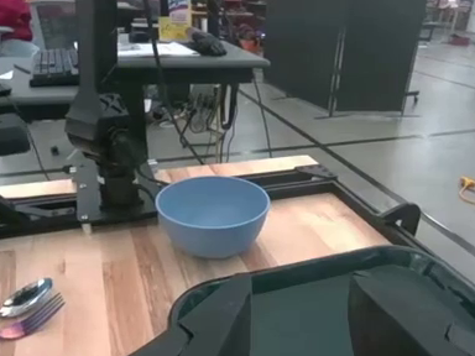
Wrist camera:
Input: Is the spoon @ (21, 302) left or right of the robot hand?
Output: Left
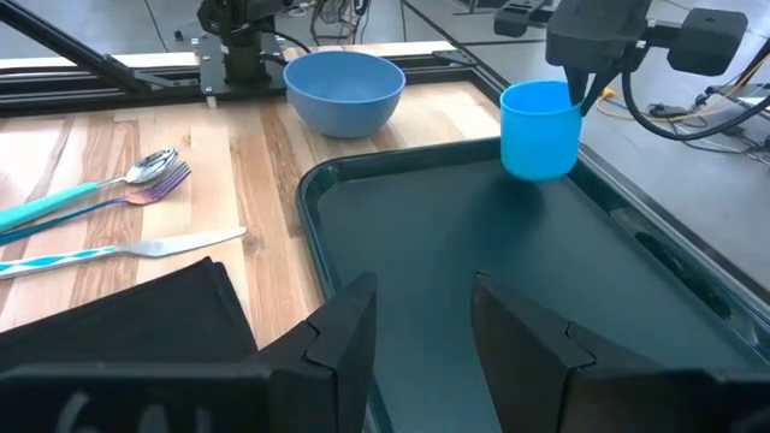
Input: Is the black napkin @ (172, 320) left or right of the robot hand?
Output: Left
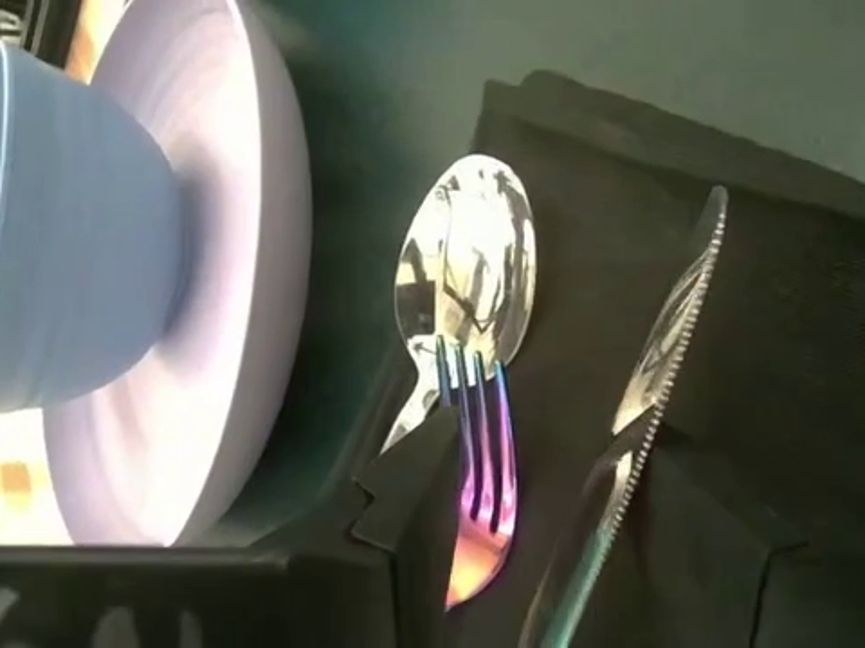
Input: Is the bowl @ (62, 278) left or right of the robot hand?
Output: Left
